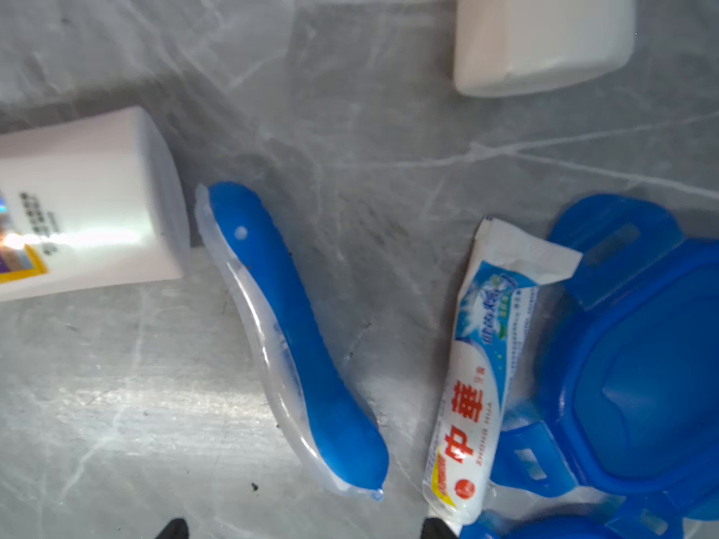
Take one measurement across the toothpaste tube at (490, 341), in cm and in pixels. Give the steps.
Actual size ≈ 8.8 cm
Endpoints: (427, 501), (532, 236)
Size in the image = √((532 − 427)² + (501 − 236)²) = 285 px
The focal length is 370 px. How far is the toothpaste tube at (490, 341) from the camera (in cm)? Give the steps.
Depth = focal length × actual size ÷ size in the image = 370 × 8.8 ÷ 285 = 11.4 cm
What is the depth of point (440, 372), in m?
0.13
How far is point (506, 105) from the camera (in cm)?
10.8
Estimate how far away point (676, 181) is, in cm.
11.6
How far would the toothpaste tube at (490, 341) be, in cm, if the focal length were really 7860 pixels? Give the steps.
Depth = focal length × actual size ÷ size in the image = 7860 × 8.8 ÷ 285 = 242.7 cm
